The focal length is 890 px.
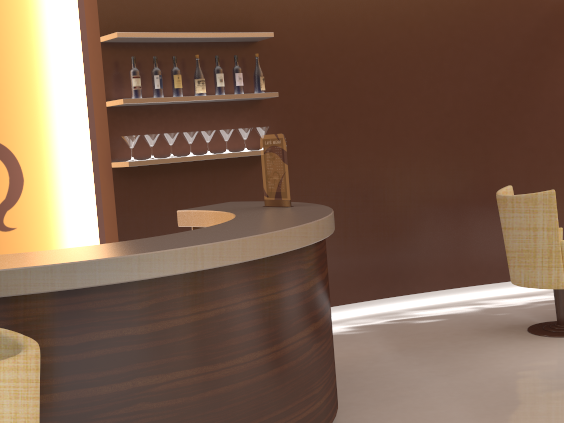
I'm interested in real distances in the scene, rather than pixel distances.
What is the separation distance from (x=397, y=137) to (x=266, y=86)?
4.02 feet

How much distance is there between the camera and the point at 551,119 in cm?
763

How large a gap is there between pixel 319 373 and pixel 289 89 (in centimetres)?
324

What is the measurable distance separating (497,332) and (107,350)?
144 inches

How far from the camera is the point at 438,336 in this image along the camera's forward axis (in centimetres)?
631

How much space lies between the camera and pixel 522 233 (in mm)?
5934

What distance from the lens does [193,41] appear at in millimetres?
6479

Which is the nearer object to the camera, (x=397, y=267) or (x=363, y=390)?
(x=363, y=390)

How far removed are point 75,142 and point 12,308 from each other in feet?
12.3

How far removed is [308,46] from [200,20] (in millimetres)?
929

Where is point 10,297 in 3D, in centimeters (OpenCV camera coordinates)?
(-99, 31, 325)

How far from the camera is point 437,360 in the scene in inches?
223

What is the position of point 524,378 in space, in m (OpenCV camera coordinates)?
(1.40, 0.96, 5.12)

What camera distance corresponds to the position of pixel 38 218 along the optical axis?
6620 mm

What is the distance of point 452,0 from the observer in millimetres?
7376

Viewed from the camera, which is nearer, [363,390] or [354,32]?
[363,390]

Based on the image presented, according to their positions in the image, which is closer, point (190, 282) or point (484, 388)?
point (190, 282)

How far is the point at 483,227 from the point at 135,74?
329 cm

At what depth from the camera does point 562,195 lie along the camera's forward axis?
7689mm

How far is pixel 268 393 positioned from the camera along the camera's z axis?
12.4ft

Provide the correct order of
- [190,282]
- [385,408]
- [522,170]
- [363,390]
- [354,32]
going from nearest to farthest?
[190,282] < [385,408] < [363,390] < [354,32] < [522,170]

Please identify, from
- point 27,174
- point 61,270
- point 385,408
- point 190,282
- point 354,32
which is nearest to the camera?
point 61,270

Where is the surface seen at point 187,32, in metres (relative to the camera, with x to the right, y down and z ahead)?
(-0.69, -1.31, 6.49)
